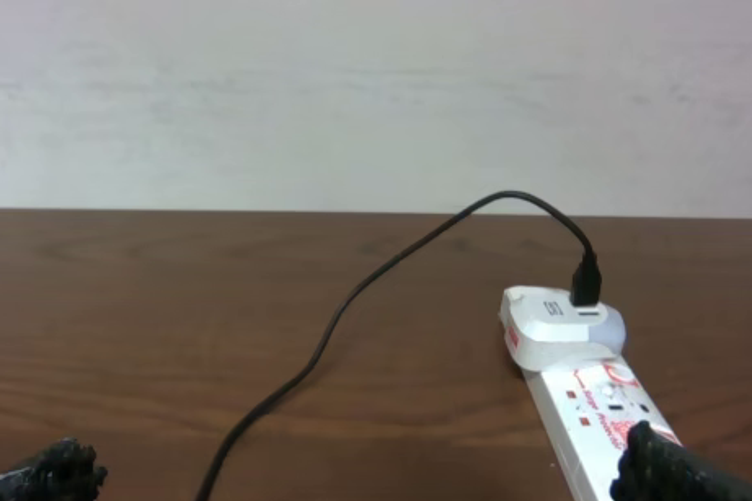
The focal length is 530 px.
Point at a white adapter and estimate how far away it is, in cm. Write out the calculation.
Location: (566, 340)
Opposite edges: (545, 425), (639, 384)
Apparent size = √((639 - 545)² + (425 - 384)²) = 103 px
Physical size ≈ 6.2 cm
Distance from the camera = focal length · physical size / apparent size = 530 · 6.2 / 103 = 31.9 cm
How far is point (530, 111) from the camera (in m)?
0.56
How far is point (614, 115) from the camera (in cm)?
56.2
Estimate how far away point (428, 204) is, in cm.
62.0
